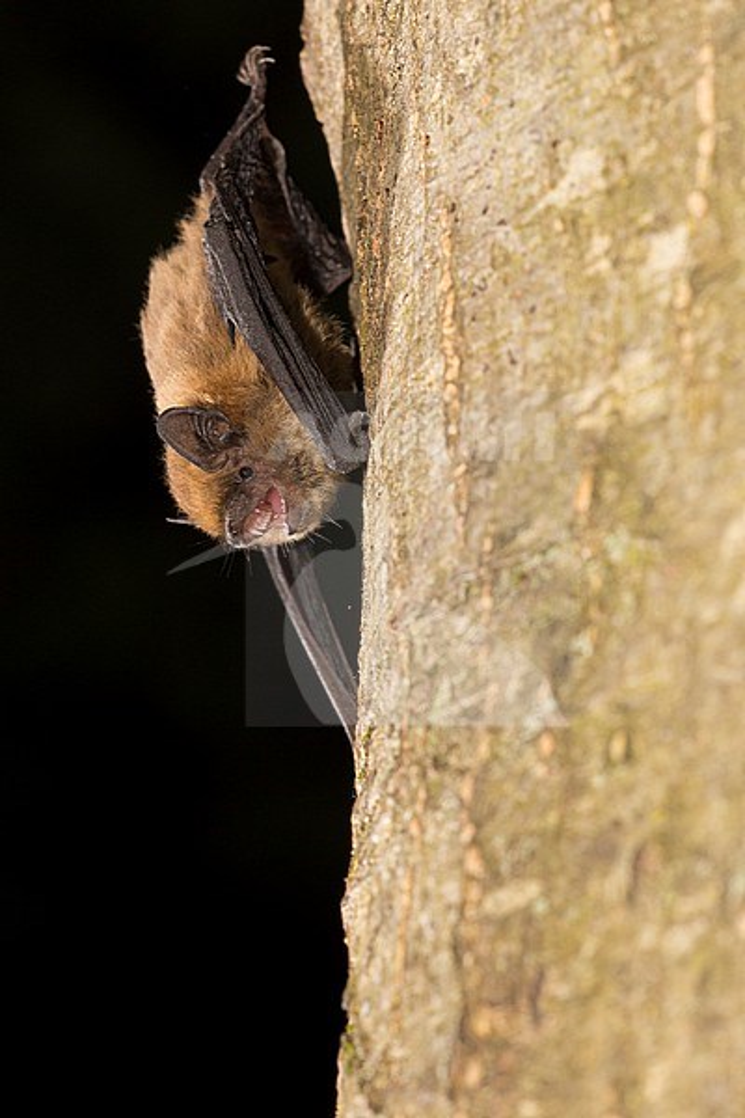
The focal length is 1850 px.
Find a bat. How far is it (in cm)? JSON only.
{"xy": [257, 371], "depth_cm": 19.4}
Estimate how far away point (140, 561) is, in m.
0.236
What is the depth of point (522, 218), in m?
0.117
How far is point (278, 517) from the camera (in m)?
0.191
